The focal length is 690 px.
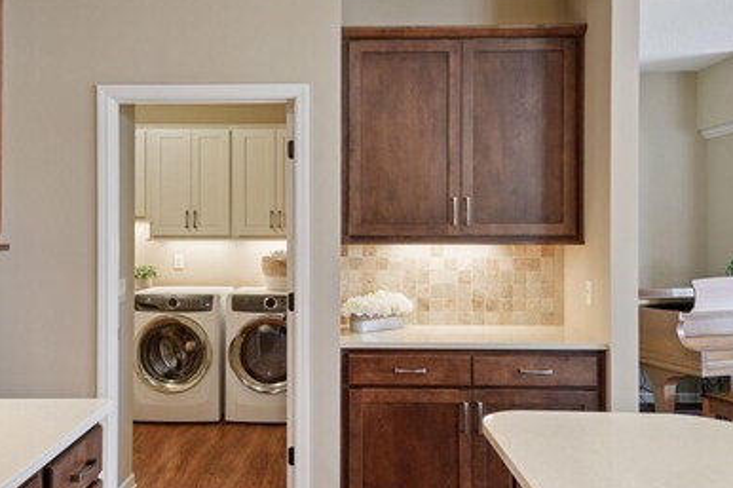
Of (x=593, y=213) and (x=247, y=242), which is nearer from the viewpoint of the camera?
(x=593, y=213)

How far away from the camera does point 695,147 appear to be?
537cm

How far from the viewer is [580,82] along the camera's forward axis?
334cm

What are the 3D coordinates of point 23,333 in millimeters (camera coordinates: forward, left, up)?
(3055, 1505, -392)

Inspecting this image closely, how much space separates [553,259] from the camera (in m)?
3.69

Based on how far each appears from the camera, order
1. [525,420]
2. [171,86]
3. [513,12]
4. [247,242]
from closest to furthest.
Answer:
[525,420] < [171,86] < [513,12] < [247,242]

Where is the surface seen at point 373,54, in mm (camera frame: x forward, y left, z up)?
(3369, -33, 927)

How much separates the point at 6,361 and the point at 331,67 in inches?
75.9

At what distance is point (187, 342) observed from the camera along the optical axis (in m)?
4.82

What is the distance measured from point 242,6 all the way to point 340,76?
53 cm

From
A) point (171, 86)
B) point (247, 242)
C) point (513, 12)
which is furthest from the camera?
point (247, 242)

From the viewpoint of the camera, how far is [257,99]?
307 centimetres

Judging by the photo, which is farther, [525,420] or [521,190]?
[521,190]

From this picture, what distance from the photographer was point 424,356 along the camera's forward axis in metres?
3.13

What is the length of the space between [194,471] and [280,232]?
1.88 m

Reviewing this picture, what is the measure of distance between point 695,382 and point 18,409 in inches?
180

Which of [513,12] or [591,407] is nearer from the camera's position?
[591,407]

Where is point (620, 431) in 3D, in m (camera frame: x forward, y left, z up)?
(1.65, -0.61, -0.45)

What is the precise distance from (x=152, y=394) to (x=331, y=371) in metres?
2.19

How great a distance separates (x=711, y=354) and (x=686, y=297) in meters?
1.28

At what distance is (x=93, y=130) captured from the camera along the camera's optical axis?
10.0 feet

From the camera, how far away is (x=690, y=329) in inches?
136

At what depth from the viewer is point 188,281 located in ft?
17.6
